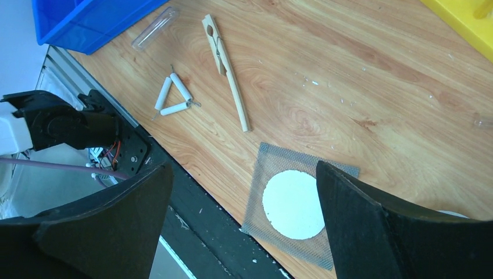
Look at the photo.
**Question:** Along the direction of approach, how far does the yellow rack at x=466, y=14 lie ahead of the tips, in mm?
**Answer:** Close to 143 mm.

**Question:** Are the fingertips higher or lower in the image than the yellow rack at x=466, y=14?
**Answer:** The fingertips are lower in the image.

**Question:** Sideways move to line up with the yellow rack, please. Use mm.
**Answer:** Probably 202 mm to the right.

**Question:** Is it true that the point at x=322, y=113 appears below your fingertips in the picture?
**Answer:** No.

